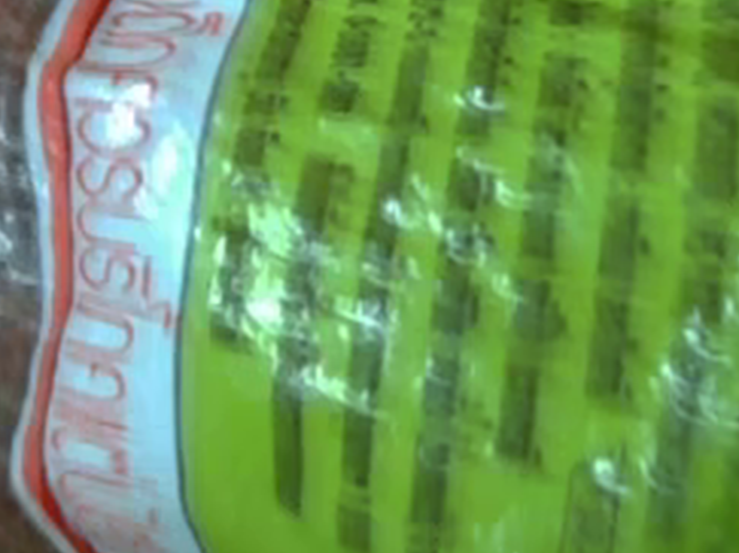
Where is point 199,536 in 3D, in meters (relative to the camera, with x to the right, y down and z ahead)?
(-0.015, 0.022, 0.087)

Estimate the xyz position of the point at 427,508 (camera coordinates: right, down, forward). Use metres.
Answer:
(0.005, 0.019, 0.082)

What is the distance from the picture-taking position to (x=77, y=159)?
0.09 meters

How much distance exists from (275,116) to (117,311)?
21 millimetres

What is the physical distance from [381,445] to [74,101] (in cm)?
4.0

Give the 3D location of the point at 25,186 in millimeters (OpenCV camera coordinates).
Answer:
(-30, -8, 88)

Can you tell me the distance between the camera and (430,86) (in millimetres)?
81

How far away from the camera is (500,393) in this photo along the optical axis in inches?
3.17

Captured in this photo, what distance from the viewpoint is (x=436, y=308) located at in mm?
80

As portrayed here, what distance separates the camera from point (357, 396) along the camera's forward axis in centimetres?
8.1

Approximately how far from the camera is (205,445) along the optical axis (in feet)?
0.28

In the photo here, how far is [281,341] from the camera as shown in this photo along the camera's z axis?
8.2 centimetres

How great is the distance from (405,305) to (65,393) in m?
0.03

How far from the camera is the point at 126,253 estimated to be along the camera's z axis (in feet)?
0.28

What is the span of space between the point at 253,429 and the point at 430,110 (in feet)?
0.10

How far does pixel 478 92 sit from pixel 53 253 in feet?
0.13

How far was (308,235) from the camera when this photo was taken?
81 mm
